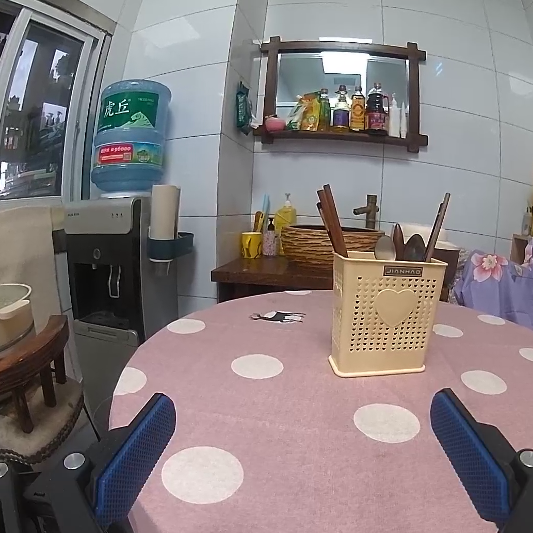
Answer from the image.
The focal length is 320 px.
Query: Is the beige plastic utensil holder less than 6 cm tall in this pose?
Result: No.
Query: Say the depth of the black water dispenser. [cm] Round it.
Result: Approximately 88 cm.
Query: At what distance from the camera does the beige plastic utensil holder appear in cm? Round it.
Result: The depth is 38 cm.
